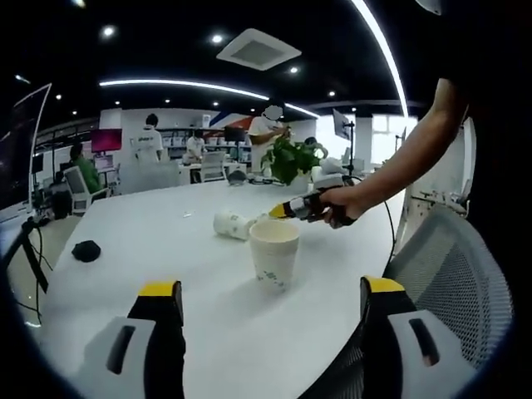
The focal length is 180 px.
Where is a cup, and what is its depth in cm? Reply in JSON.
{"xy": [274, 270], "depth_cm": 23.4}
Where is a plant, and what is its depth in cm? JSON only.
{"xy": [288, 160], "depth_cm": 83.8}
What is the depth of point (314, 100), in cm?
480.6
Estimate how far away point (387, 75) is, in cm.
242.7
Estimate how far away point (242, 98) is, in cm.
490.9
